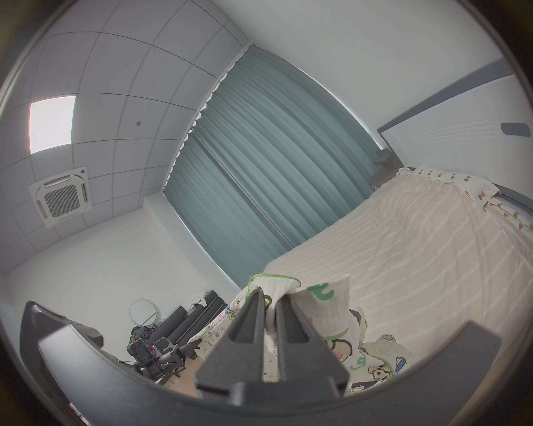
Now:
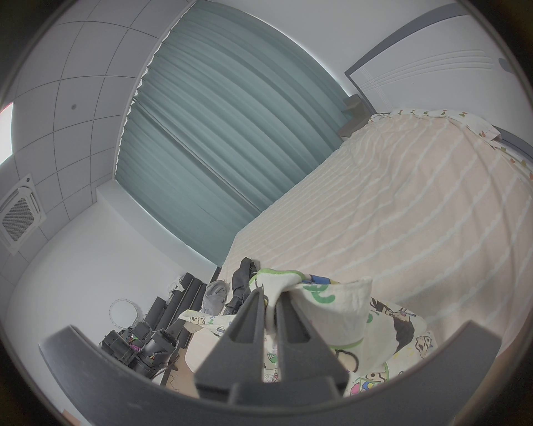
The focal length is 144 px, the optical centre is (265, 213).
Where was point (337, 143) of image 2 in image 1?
[368, 192]
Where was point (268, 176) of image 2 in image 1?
[304, 215]
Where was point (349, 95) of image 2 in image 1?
[380, 148]
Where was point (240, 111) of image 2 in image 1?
[285, 157]
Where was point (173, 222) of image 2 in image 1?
[209, 242]
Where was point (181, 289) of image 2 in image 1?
[204, 304]
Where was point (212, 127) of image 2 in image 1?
[260, 167]
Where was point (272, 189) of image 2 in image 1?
[306, 228]
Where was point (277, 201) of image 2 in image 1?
[310, 240]
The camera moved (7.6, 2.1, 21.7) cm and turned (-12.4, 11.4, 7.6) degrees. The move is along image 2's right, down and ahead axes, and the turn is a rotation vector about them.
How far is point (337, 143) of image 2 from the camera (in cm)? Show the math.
Match in image 1: (368, 192)
Lens distortion: too large to triangulate
Depth by eye ≈ 139.9 cm
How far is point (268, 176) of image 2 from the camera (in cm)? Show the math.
Match in image 1: (304, 215)
Lens distortion: small
With the camera's turn undone = (304, 215) rotated by (12.4, -11.4, -7.6) degrees = (273, 181)
Shift in x = 273 − 268 = 5 px, too small to triangulate
Depth by eye ≈ 169.4 cm
